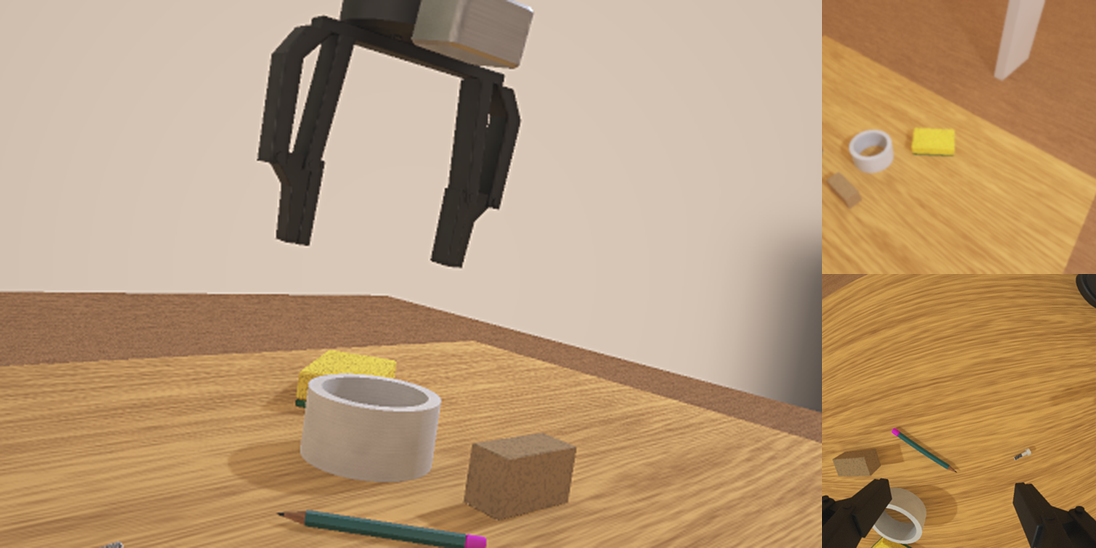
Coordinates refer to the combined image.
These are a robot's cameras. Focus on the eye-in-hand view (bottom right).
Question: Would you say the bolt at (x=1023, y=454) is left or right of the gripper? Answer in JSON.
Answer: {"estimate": "right"}

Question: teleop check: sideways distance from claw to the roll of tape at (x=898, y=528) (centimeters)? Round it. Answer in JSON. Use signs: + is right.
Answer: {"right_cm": -12}

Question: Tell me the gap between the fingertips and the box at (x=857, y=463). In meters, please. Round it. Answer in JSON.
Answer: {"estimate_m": 0.19}

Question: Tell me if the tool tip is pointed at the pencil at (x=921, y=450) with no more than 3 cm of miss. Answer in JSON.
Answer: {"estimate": false}

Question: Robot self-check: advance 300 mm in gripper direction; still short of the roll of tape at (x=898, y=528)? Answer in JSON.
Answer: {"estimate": false}

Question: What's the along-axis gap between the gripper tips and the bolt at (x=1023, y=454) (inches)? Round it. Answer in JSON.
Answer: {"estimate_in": 6}

